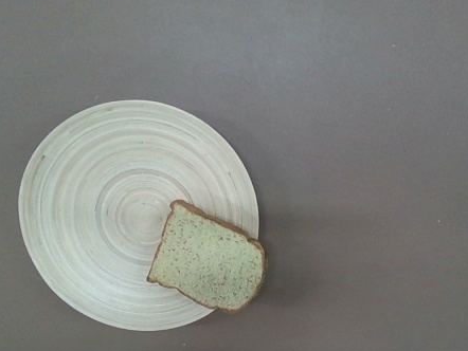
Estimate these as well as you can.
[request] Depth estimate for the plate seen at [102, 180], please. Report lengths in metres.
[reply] About 0.523 m.
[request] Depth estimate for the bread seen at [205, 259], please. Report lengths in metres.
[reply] About 0.517 m.
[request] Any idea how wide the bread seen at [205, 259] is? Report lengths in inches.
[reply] About 5.5 in.
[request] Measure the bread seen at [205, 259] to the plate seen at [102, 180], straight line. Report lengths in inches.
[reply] About 6.6 in.
